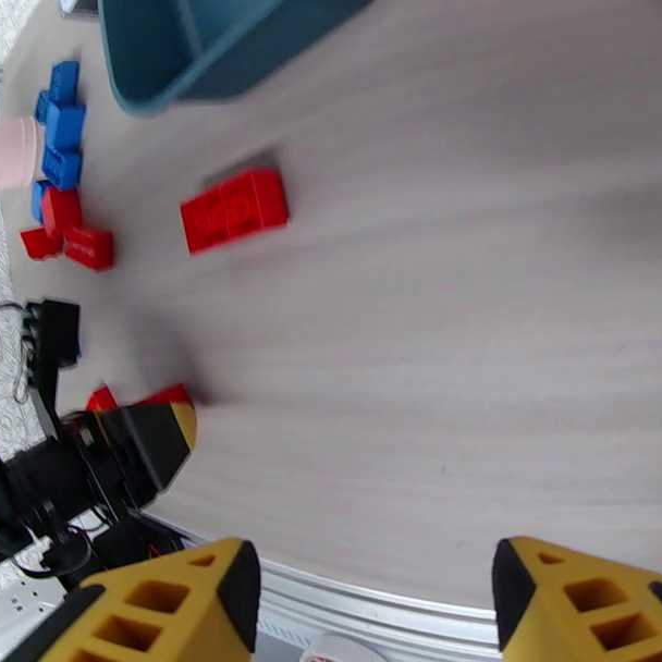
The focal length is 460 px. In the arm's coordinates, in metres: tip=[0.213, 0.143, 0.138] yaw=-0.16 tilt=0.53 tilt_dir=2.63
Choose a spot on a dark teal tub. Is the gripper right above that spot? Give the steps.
Dark teal tub: pixel (170, 49)
Going straight down, the gripper lands at: (526, 370)
Offset right in the image ≈ -0.203 m
Offset up in the image ≈ 0.178 m
Image right, in the arm's axes = (cos(yaw), sin(yaw)) = (cos(-0.16), sin(-0.16)) = (0.987, -0.159)
Image up, in the arm's axes = (-sin(yaw), cos(yaw)) = (0.159, 0.987)
Move = offset right × image right + offset up × image up = -0.203 × (0.987, -0.159) + 0.178 × (0.159, 0.987) = (-0.172, 0.208) m
New position = tip + move = (0.213, 0.143) + (-0.172, 0.208) = (0.041, 0.351) m
Distance to move = √((-0.172)² + 0.208²) = 0.270 m
Lined up (within 0.02 m)? 0.270 ≥ 0.02, so no
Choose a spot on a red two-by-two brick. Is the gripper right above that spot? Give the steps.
Red two-by-two brick: pixel (88, 246)
Going straight down, the gripper lands at: (526, 370)
Offset right in the image ≈ -0.334 m
Offset up in the image ≈ 0.053 m
Image right, in the arm's axes = (cos(yaw), sin(yaw)) = (cos(-0.16), sin(-0.16)) = (0.987, -0.159)
Image up, in the arm's axes = (-sin(yaw), cos(yaw)) = (0.159, 0.987)
Move = offset right × image right + offset up × image up = -0.334 × (0.987, -0.159) + 0.053 × (0.159, 0.987) = (-0.321, 0.105) m
New position = tip + move = (0.213, 0.143) + (-0.321, 0.105) = (-0.108, 0.248) m
Distance to move = √((-0.321)² + 0.105²) = 0.338 m
Lined up (within 0.02 m)? 0.338 ≥ 0.02, so no
